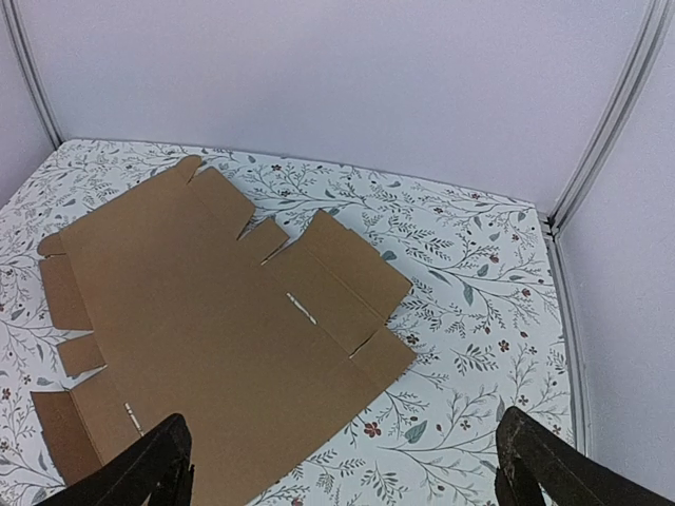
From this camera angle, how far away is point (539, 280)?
1.663 feet

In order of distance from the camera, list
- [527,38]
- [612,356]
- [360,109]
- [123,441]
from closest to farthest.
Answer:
[123,441], [612,356], [527,38], [360,109]

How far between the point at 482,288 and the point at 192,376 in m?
0.409

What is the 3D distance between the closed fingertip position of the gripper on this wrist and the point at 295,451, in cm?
30.1

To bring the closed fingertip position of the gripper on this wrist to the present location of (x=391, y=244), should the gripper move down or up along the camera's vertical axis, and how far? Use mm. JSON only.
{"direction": "up", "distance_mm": 64}

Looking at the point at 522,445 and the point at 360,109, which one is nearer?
the point at 522,445

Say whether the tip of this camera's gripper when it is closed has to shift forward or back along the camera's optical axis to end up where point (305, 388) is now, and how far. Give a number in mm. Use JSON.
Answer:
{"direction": "forward", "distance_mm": 297}

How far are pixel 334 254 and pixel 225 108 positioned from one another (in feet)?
1.180

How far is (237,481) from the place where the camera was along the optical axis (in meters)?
0.315

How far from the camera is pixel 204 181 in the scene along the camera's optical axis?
59.1 centimetres

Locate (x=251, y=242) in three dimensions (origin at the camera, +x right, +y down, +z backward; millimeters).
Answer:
(-129, -12, -521)

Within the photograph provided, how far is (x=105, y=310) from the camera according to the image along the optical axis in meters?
0.431

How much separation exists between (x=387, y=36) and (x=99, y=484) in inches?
22.19

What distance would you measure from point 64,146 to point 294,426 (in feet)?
2.812

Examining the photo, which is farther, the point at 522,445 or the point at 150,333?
the point at 150,333

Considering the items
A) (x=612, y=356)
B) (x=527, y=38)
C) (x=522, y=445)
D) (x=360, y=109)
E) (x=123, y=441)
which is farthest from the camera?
(x=360, y=109)

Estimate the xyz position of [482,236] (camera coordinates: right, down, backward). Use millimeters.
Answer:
(236, -24, -561)

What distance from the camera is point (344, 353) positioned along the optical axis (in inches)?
16.58

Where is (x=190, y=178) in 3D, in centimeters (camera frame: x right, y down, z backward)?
(-26.9, -13.1, -60.4)

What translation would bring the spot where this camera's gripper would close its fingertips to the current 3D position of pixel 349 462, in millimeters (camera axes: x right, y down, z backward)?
(10, 172, -245)

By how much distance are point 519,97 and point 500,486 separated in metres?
0.560

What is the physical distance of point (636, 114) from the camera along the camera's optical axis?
39.5cm

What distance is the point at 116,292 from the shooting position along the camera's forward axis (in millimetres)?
450

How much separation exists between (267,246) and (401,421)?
0.302 m

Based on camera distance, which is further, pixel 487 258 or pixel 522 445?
pixel 487 258

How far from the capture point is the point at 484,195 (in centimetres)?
62.8

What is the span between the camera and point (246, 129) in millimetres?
638
